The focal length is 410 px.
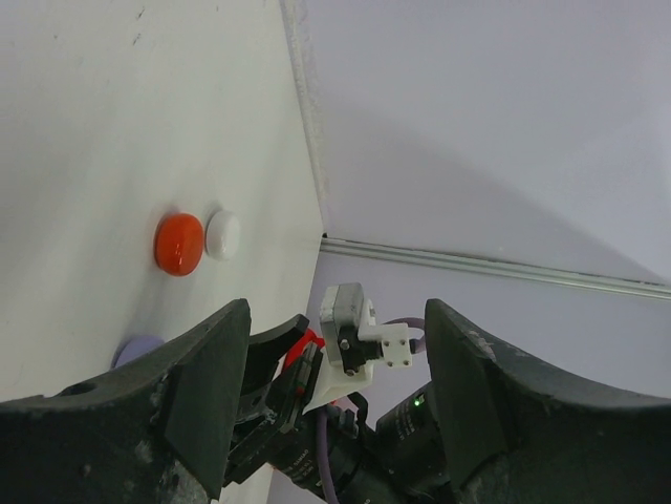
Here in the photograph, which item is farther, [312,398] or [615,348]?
[615,348]

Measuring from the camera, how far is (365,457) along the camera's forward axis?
0.278 m

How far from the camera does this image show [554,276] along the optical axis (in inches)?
39.73

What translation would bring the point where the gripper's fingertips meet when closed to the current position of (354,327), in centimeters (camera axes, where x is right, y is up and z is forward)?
(1.0, -2.4, 8.3)

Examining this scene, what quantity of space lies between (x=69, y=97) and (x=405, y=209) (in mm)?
741

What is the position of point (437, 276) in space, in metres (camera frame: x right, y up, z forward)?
(0.243, -0.064, 1.041)

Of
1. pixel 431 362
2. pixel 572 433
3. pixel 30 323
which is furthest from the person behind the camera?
pixel 30 323

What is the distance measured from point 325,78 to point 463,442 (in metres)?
0.576

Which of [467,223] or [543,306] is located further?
[543,306]

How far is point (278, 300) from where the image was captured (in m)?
0.686

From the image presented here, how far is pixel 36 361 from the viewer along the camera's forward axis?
207 millimetres

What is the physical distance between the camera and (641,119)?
0.551 meters

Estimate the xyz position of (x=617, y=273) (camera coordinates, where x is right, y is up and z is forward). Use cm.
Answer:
(66.6, -5.4, 98.0)

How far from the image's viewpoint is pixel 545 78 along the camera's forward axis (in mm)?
518

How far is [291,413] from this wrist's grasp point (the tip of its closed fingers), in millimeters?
120

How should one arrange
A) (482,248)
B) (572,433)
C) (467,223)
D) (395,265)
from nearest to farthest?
(572,433)
(467,223)
(482,248)
(395,265)

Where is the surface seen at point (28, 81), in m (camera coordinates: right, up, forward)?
(-0.140, 0.076, 0.181)

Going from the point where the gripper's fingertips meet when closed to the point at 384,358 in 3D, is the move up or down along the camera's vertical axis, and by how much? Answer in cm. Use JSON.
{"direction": "down", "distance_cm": 4.2}

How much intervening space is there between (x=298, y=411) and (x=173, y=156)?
204 mm

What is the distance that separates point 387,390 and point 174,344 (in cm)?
90.6

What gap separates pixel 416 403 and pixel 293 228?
0.496m

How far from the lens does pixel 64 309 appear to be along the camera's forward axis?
0.220m

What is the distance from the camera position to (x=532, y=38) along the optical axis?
471 mm

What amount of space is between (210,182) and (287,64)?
26.2cm

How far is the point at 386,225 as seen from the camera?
3.199 feet

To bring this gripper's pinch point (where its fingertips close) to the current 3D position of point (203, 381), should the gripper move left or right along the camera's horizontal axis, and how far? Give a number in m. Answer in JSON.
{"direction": "left", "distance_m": 0.030}

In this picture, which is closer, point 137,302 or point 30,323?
point 30,323
